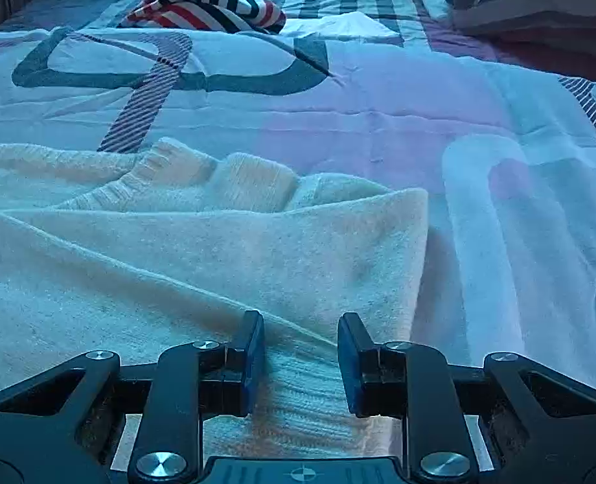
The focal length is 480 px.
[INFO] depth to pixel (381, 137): 27.8 centimetres.
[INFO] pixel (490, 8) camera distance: 108.0 centimetres.
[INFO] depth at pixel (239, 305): 17.8 centimetres.
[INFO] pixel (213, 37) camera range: 37.7 centimetres.
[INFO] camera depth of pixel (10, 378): 15.3 centimetres.
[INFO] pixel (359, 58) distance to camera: 35.3 centimetres.
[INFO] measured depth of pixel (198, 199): 23.3 centimetres.
